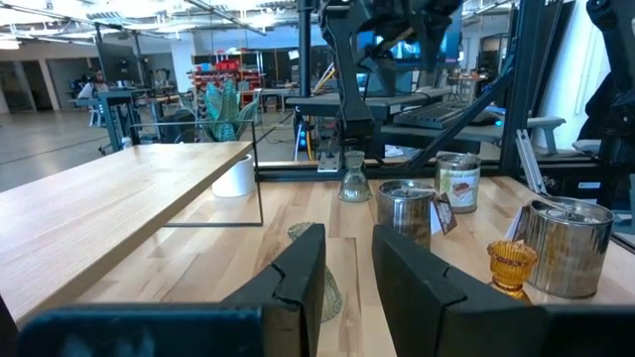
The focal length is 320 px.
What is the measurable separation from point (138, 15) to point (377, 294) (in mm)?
4314

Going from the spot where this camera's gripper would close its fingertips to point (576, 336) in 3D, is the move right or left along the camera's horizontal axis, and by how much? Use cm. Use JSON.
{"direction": "right", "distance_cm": 1.9}

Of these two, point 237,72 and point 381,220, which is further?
point 237,72

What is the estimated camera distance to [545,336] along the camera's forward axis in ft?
0.119

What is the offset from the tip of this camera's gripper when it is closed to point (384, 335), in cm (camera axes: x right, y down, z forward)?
(5.1, 12.8, 19.5)

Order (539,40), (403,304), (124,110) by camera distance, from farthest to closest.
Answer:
(124,110), (539,40), (403,304)

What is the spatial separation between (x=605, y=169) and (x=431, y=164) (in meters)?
0.355

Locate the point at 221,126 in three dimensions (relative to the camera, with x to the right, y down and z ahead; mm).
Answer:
(-192, -108, 627)

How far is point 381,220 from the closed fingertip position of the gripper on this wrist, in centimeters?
32.5

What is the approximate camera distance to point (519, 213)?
1.260 ft

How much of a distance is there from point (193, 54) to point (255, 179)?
366.1 centimetres

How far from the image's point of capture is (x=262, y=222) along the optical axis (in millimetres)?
538

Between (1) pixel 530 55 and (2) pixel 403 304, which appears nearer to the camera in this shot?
(2) pixel 403 304

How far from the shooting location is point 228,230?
526 mm

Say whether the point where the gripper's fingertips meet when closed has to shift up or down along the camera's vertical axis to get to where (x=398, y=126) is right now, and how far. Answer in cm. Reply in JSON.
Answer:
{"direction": "up", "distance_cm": 17.7}

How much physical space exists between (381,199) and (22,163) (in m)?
3.723

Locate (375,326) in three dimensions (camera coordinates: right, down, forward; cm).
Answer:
(5.5, 14.3, 31.6)

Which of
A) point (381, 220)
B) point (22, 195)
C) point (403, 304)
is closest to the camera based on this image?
point (403, 304)

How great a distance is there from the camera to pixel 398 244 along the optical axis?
0.288 ft

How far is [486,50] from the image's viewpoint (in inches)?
135.85

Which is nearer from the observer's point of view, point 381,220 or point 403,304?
point 403,304

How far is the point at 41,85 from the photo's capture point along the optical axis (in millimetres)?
3659

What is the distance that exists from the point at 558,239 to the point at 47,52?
490.5 cm

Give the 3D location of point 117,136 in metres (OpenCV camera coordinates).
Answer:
(-1.886, -0.423, 2.966)

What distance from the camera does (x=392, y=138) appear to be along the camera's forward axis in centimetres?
89.0

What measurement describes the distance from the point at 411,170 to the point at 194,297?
1.741 ft

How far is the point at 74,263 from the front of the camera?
18.7 cm
